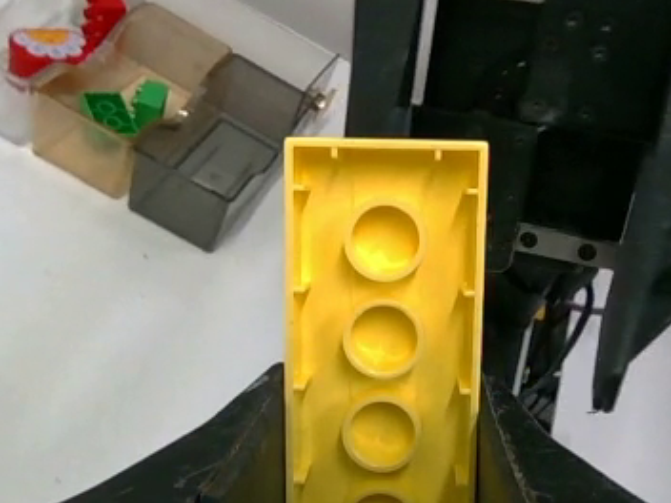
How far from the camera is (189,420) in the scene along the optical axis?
0.491 metres

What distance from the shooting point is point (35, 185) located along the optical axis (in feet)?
1.883

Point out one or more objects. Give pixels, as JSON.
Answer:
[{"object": "long yellow brick", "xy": [378, 450]}]

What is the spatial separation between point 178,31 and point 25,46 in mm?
120

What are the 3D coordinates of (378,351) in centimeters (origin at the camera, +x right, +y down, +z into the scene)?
(0.7, 1.7, 12.5)

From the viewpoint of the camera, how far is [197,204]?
0.555 meters

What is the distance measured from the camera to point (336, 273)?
125 mm

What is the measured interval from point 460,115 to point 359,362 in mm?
137

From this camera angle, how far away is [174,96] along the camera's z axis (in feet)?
2.242

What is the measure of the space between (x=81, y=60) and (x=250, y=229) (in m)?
0.190

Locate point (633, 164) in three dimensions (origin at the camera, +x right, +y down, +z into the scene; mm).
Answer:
(95, -28, 232)

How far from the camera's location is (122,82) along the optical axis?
2.188 feet

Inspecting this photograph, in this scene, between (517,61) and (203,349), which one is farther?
(203,349)

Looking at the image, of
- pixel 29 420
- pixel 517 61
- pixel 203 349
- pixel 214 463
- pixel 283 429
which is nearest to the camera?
pixel 214 463

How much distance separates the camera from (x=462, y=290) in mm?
125

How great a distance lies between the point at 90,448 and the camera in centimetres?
45.7

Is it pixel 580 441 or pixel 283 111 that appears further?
pixel 283 111

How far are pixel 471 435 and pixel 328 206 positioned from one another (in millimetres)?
45
